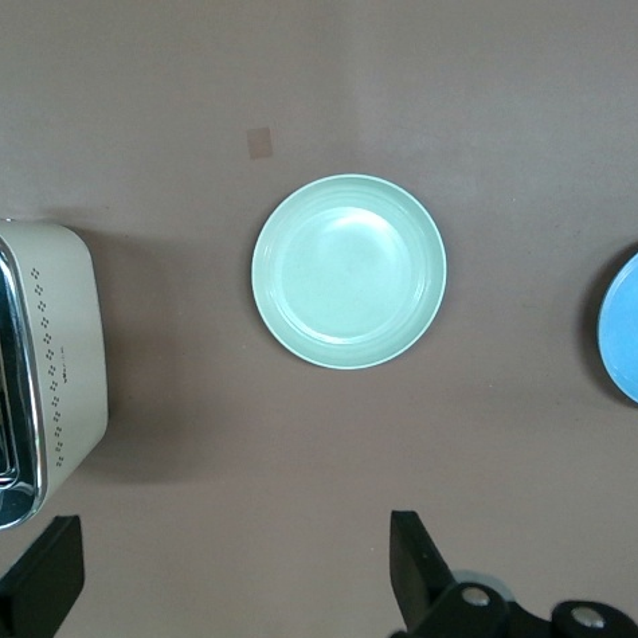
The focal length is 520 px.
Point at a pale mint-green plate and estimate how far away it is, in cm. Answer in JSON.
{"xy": [351, 267], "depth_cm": 54.8}
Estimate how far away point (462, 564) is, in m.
0.613
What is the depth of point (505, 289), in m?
0.558
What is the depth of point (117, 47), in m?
0.519
